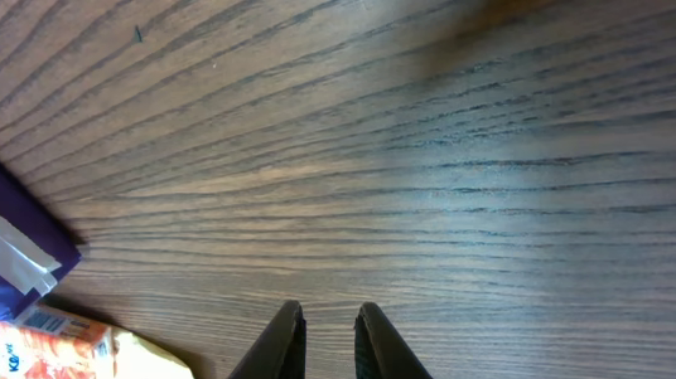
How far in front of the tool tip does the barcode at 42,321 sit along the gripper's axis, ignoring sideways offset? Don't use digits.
five inches
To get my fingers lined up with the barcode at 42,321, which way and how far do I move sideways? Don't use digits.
left eight inches
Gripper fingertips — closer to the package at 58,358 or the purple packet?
the purple packet
